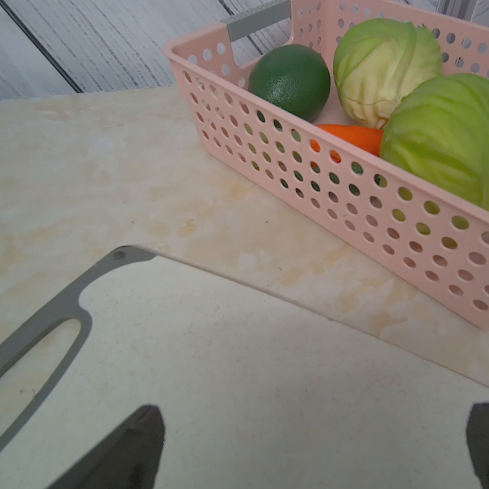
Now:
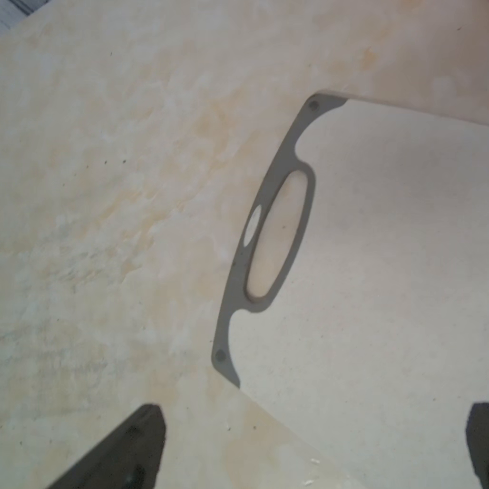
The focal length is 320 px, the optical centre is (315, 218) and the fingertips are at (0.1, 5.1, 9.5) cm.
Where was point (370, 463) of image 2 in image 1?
out of view
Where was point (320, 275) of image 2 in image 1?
[41, 466]
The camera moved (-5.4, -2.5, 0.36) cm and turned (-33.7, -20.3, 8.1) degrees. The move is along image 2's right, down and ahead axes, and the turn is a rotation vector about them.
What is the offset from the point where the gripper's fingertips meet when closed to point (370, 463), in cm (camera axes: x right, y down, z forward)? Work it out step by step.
Match in image 1: out of view, so can't triangulate
Depth by eye: about 18.8 cm
Right of the camera: about 3.3 cm
Down from the camera: about 13.4 cm
Offset = (right, down, depth) - fingertips = (3.3, 13.4, 18.8) - (0.1, 5.1, 9.5) = (3.2, 8.3, 9.3) cm
Is that point where the fingertips would close? no
